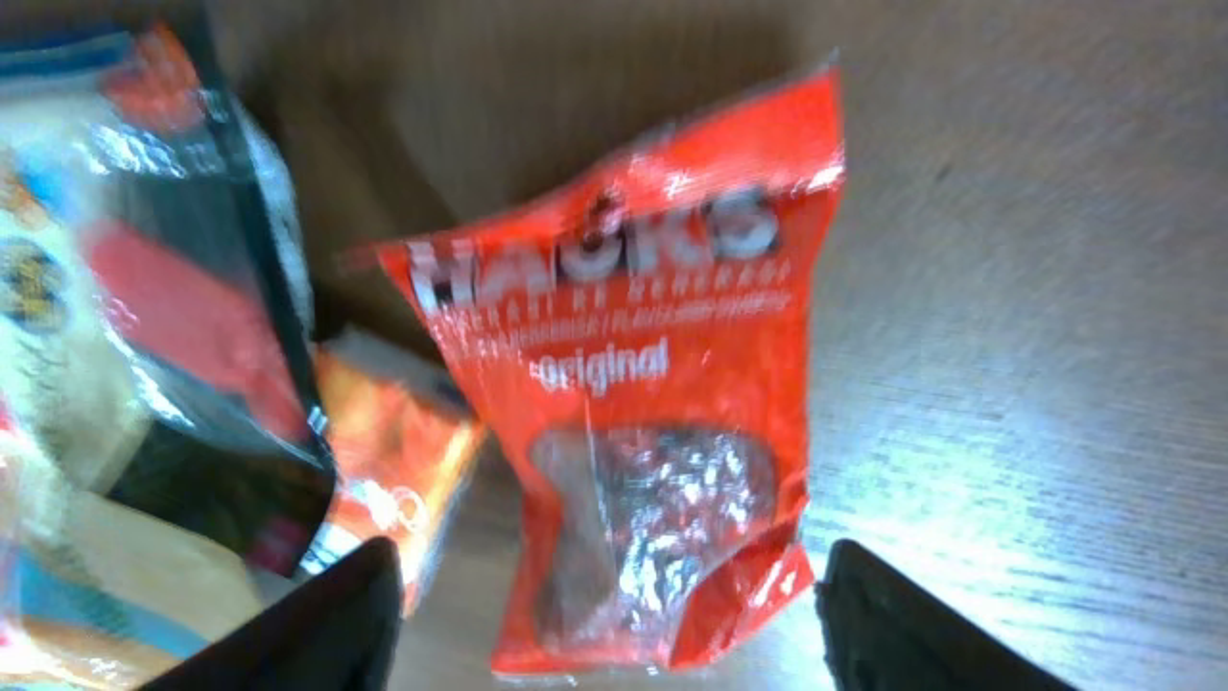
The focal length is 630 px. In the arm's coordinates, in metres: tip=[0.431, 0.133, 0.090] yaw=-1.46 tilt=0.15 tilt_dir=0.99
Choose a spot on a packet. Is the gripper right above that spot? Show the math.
Packet: at (611, 304)
Where the gripper would land: (637, 418)
Error right in the picture ~ -0.006 m
Error up in the picture ~ 0.027 m
Picture right, in the arm's axes = (cos(yaw), sin(yaw)) = (cos(-1.46), sin(-1.46)) = (0.111, -0.994)
Picture up, in the arm's axes = (-sin(yaw), cos(yaw)) = (0.994, 0.111)
Move = error right * picture right + error up * picture up = -0.006 * (0.111, -0.994) + 0.027 * (0.994, 0.111) = (0.026, 0.009) m
New position = tip + move = (0.431, 0.133) + (0.026, 0.009) = (0.457, 0.142) m
Distance to move = sqrt(0.026**2 + 0.009**2) = 0.028 m
Lined up (within 0.02 m)? 0.028 >= 0.02, so no
